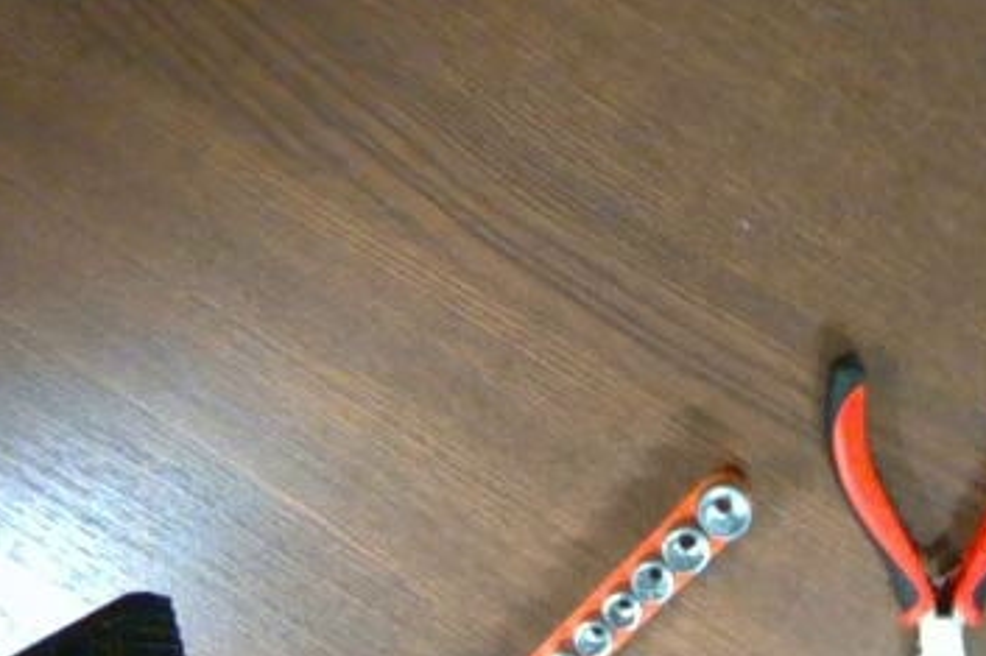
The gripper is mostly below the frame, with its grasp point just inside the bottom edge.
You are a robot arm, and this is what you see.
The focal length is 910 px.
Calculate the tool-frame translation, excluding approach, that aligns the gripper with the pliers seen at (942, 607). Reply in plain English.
The sideways and vertical offset from the gripper's axis to the pliers seen at (942, 607) is 10 cm to the right and 13 cm down.

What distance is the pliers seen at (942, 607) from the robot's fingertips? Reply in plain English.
The gap between the jaw tips and the pliers seen at (942, 607) is about 21 cm.

